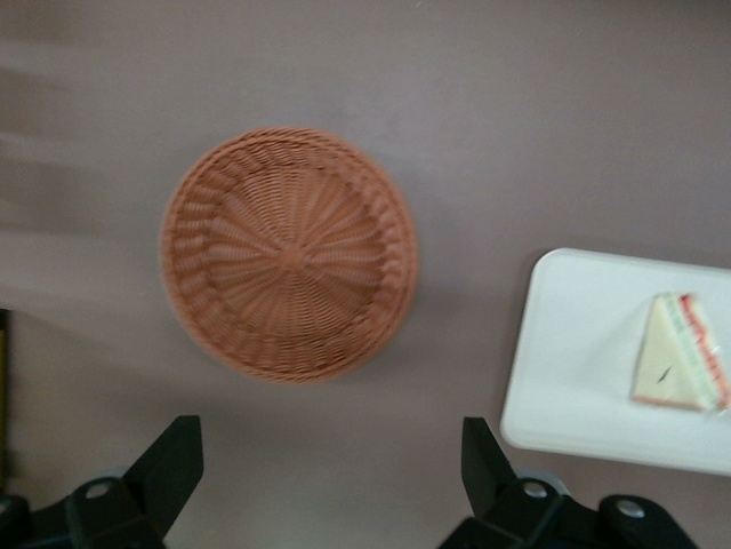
Question: please estimate depth for the tray at (570, 379)
Answer: 57.4 centimeters

Question: Which is farther out, point (88, 299) or point (576, 18)?
Answer: point (88, 299)

Question: Looking at this photo, what's the depth of point (255, 288)?
Answer: 55.2 centimeters

Question: What is the true 3D distance from point (417, 215) to the tray at (570, 379)?
Answer: 29.2 centimeters

Question: Depth estimate for point (181, 150), please.
Answer: 53.4 centimeters

Question: Depth of point (161, 136) from the viewer?
Answer: 53.2 centimeters

Question: How far from point (258, 191) is point (181, 150)?
Answer: 10.9 centimeters

